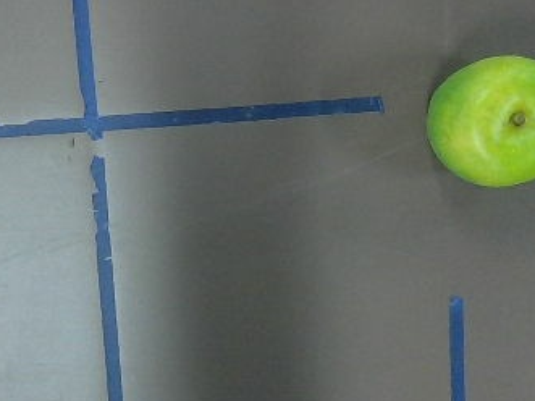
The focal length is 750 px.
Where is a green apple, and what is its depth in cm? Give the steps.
Location: (503, 117)
Endpoints: (501, 57), (501, 185)
Apparent size = 185 - 57 = 128 px
True size ≈ 7.6 cm
Depth = focal length × true size / apparent size = 750 × 7.6 / 128 = 44.5 cm
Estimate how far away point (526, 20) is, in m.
0.494
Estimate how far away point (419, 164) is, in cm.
50.5
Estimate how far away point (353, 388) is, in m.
0.523
